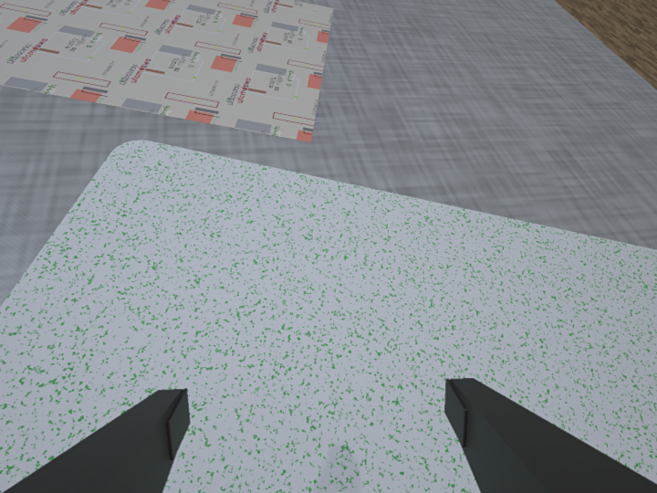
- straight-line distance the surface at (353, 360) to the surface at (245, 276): 6.7 centimetres
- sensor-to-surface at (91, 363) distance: 17.6 centimetres
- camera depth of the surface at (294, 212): 24.6 centimetres
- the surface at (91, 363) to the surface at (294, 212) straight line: 12.5 centimetres
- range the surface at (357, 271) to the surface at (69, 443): 14.3 centimetres
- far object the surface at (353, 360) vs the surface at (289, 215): the surface at (289, 215)
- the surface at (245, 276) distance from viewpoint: 21.4 centimetres
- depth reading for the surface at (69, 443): 15.8 centimetres
